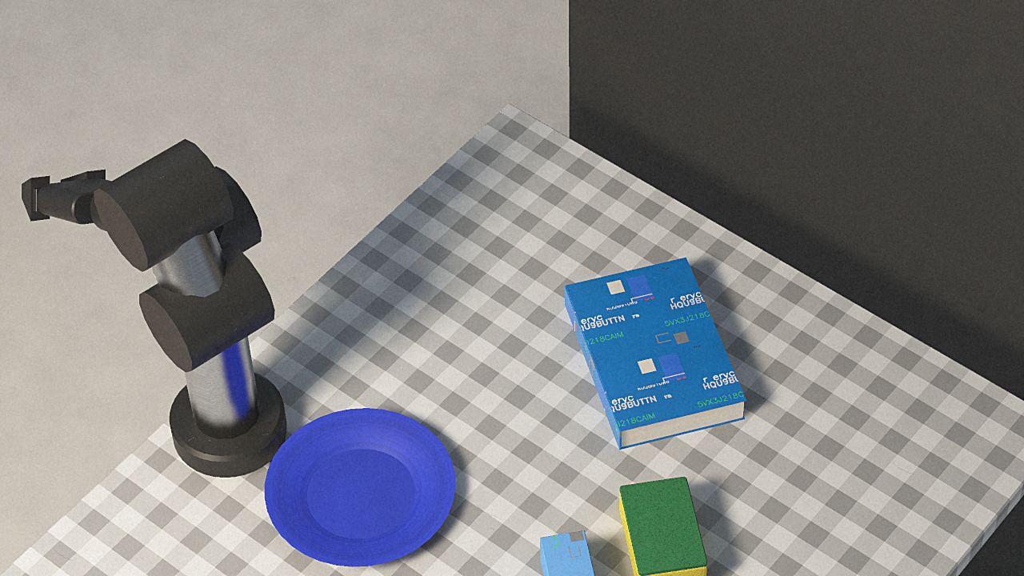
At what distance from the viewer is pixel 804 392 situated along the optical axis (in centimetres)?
250.9

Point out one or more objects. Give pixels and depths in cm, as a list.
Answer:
- book (654, 353): 250.4 cm

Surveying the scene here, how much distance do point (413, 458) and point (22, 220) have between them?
1.261 m

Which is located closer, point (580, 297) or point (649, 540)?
point (649, 540)

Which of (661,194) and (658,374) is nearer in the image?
(658,374)

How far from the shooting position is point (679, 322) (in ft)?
8.293

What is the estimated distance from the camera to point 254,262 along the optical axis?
137.33 inches

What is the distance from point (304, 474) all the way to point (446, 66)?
4.467 ft

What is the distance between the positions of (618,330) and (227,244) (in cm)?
41.9

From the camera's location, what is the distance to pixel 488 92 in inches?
144.82

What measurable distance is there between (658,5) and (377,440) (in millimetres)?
568

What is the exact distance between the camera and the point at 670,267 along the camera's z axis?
2.572 metres

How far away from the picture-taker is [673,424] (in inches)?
97.09

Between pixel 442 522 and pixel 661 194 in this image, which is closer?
pixel 442 522

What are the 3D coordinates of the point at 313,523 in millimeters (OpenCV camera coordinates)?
(-189, 224, 2417)

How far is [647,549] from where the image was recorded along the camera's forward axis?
2.353 metres

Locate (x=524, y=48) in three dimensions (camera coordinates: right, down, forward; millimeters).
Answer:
(18, -352, 3732)

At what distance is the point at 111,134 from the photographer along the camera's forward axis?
11.952ft
